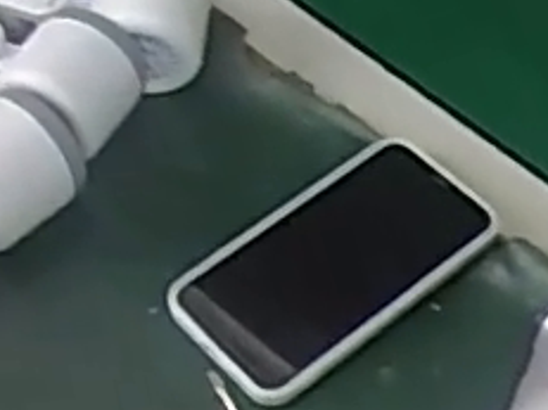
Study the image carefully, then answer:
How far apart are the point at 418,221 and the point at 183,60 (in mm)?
139

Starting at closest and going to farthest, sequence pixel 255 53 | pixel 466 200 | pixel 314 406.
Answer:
pixel 314 406, pixel 466 200, pixel 255 53

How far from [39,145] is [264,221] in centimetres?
10.8

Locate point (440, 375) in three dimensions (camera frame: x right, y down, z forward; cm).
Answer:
(7.1, 7.3, 56.6)

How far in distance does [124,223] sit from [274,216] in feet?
0.224

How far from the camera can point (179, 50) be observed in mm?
633

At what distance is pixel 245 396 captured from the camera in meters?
0.555

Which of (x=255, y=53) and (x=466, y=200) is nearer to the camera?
(x=466, y=200)

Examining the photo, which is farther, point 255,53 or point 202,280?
point 255,53

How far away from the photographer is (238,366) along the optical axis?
1.838 feet

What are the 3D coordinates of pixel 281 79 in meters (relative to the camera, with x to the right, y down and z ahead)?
(0.004, -0.063, 0.663)

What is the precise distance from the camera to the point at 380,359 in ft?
1.872

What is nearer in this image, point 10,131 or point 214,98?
point 10,131

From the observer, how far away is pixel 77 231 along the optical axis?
599mm

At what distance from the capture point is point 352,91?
673mm

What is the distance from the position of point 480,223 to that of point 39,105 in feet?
0.678

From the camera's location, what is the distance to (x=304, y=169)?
0.620 metres

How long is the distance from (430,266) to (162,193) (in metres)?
0.128

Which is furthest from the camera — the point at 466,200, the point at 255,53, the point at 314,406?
the point at 255,53

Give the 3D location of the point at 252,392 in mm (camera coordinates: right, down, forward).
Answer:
(-9, 79, 556)

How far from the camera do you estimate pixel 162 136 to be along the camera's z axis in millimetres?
645

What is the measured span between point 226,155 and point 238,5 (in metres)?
0.100

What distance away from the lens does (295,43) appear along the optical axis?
0.683 meters
